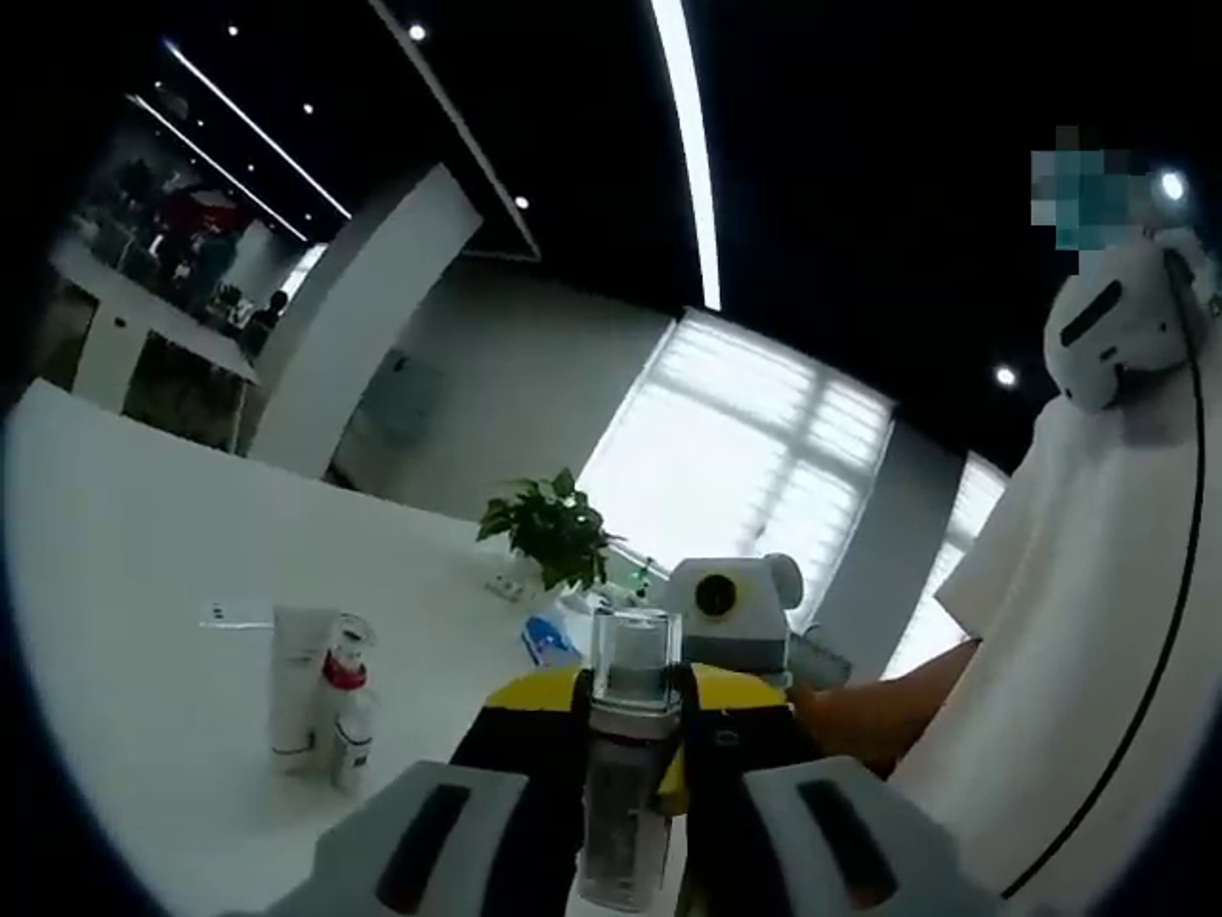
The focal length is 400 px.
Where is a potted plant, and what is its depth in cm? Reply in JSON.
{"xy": [554, 530], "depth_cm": 102.3}
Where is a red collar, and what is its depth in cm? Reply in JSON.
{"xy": [344, 671], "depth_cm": 23.5}
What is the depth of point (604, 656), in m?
0.111
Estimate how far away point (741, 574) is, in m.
0.205
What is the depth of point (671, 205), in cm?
212.4
